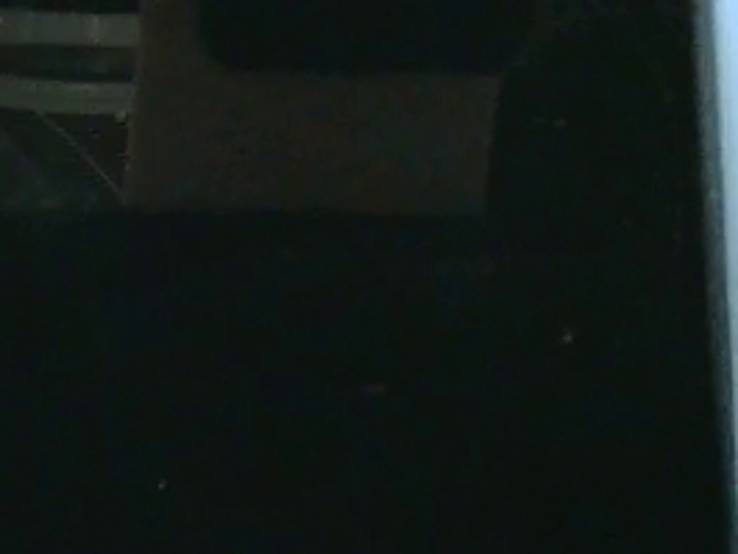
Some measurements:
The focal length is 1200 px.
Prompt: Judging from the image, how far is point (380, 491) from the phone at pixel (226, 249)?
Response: 2.2 cm

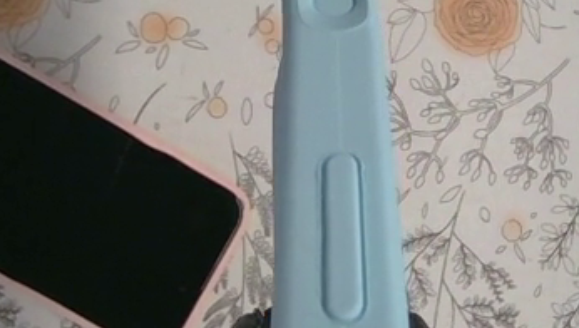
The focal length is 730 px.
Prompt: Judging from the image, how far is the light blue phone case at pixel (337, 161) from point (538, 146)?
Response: 26.0 cm

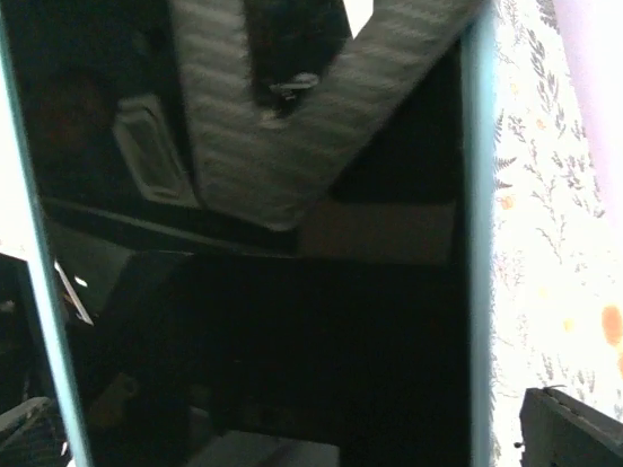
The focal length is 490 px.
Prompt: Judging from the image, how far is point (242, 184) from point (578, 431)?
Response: 6.7 cm

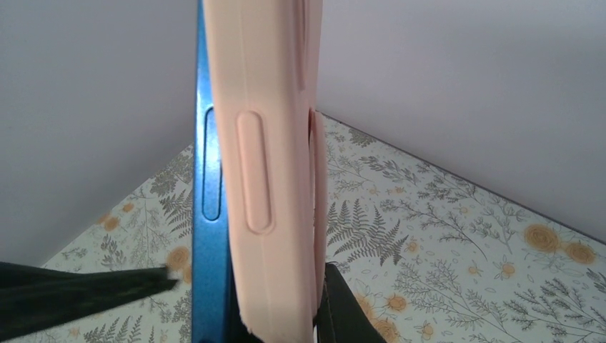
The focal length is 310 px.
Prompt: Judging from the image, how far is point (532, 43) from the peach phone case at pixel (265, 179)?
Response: 35.5 cm

